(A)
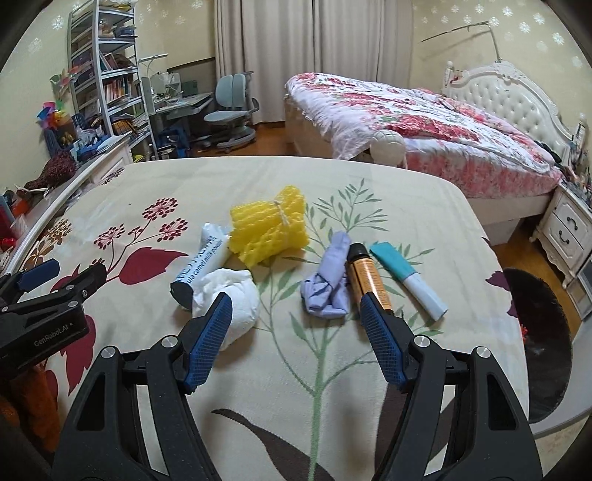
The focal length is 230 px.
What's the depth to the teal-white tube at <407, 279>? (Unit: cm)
17.2
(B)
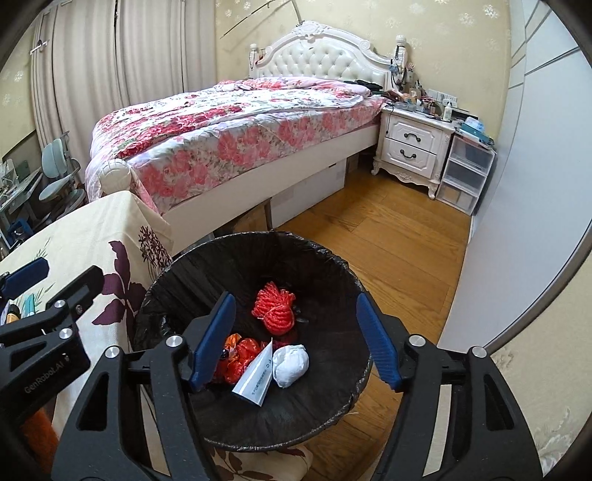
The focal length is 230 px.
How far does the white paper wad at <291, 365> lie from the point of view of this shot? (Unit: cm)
24.4
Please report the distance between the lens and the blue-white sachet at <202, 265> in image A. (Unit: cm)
16.0
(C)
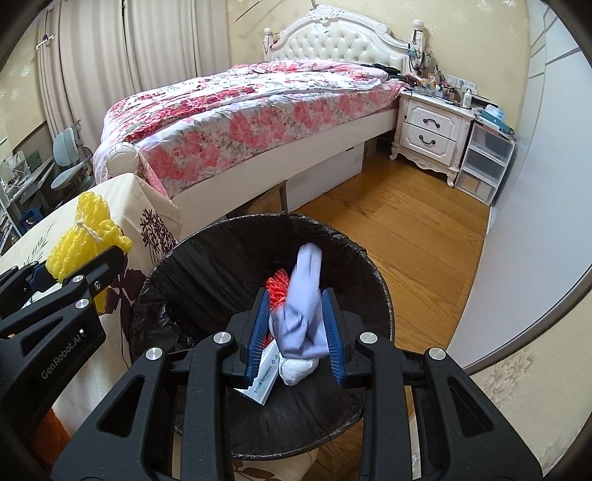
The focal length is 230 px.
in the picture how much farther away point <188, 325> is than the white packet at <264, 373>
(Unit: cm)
3.7
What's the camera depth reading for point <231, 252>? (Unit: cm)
29.8
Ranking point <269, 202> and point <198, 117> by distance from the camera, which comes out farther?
point <269, 202>
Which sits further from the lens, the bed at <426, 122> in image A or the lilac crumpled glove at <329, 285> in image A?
bed
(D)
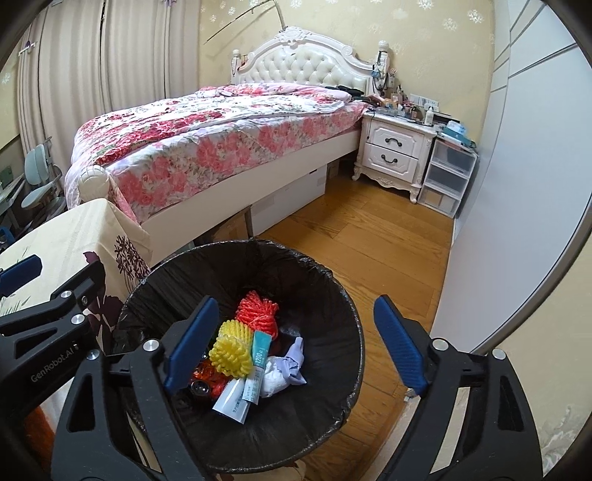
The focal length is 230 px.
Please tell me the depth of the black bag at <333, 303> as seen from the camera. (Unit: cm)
24.9
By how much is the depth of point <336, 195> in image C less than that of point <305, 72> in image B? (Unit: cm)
59.2
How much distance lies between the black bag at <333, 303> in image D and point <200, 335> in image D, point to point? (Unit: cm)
18.9
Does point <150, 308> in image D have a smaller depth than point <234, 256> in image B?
yep
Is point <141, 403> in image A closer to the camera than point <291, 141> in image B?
yep
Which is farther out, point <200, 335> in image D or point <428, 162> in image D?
point <428, 162> in image D
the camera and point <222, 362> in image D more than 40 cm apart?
nope
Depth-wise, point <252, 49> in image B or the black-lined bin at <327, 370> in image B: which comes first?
black-lined bin at <327, 370> in image B
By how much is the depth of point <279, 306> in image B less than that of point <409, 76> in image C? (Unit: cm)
92.0
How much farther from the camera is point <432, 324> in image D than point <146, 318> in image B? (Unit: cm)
56.7
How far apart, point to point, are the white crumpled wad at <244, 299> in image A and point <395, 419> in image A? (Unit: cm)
12.8
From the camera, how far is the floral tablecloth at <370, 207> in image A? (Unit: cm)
26.1
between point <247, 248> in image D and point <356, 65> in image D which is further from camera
point <356, 65> in image D
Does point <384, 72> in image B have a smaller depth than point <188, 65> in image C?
yep
